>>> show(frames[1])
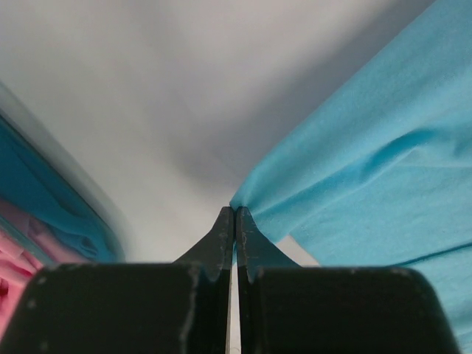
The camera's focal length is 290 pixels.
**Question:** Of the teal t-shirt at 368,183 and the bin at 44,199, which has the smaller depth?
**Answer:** The teal t-shirt.

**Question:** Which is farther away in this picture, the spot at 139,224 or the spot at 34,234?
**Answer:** The spot at 139,224.

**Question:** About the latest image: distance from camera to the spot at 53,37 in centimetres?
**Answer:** 18.0 cm.

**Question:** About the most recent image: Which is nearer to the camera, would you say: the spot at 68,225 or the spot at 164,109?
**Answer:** The spot at 164,109.

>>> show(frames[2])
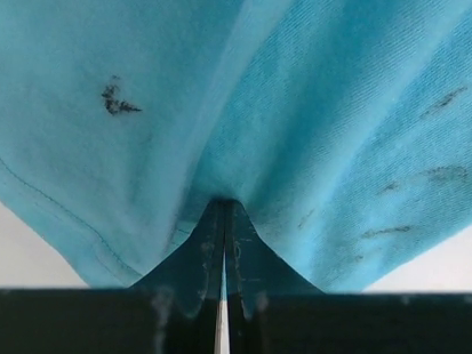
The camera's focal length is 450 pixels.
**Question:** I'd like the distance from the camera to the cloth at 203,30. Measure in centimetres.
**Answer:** 10.5 cm.

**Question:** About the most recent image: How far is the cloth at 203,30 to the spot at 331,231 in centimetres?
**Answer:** 7.3 cm.

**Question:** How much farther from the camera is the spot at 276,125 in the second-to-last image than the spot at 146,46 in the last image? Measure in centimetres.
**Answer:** 6.7 cm.

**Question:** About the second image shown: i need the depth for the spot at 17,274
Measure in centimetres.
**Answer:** 20.6 cm.

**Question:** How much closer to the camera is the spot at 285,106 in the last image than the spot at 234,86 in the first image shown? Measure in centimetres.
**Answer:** 5.8 cm.

